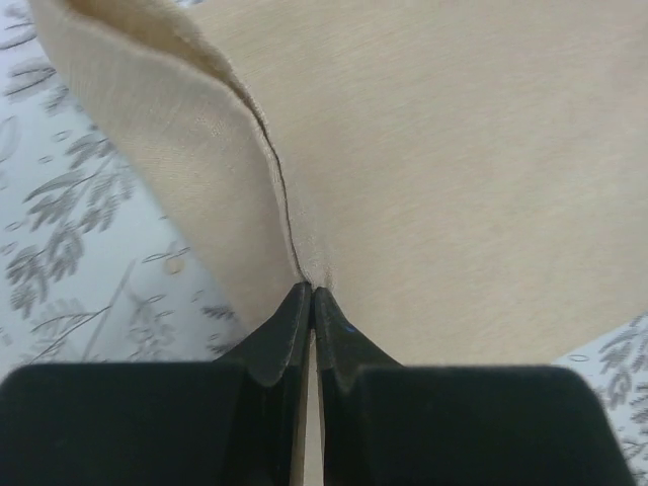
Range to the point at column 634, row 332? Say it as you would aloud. Twenty-four centimetres
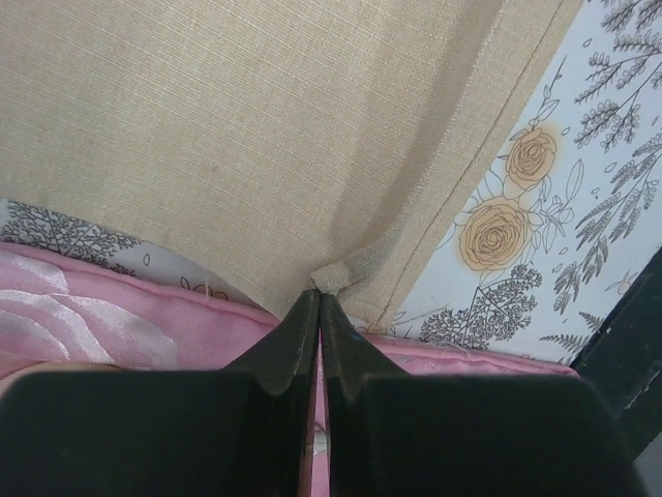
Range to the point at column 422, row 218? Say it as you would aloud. Nineteen centimetres
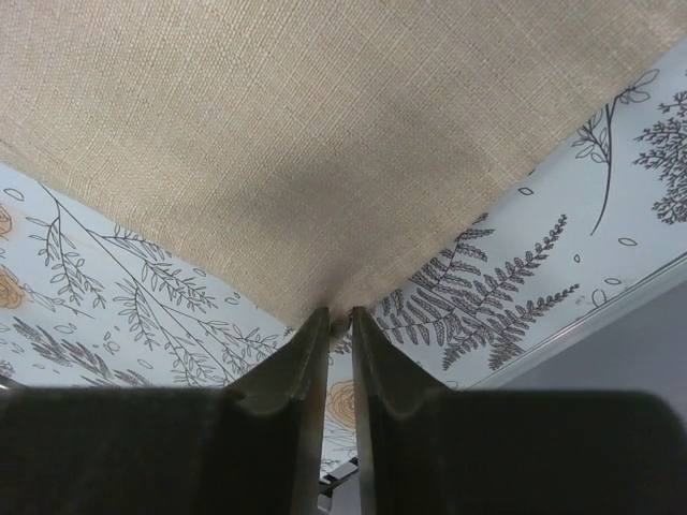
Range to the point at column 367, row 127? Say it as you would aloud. Twelve centimetres
